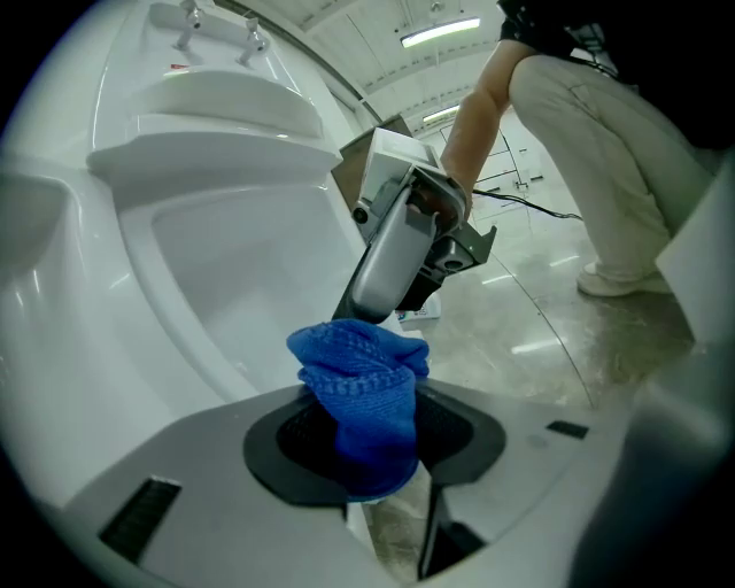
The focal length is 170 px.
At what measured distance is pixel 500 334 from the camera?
288mm

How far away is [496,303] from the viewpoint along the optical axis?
0.364 m

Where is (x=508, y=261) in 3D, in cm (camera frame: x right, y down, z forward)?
(47.8, -11.0, 50.3)

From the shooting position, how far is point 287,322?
32.6cm

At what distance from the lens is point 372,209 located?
0.537ft

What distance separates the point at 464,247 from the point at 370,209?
9.8 centimetres

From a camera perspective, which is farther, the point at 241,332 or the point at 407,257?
the point at 241,332

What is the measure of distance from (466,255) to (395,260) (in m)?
0.085

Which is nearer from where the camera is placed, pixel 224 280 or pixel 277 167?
pixel 277 167

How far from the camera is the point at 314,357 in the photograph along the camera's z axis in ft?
0.260

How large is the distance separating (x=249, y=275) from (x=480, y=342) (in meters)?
0.450

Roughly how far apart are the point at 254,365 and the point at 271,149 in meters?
0.310

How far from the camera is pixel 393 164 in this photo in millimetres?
120

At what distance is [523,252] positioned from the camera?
1.655 ft

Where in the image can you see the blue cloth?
(361,386)

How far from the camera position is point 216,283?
0.225 meters

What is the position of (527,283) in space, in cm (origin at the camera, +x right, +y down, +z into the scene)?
(41.3, -2.6, 36.2)

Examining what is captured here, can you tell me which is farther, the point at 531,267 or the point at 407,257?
the point at 531,267
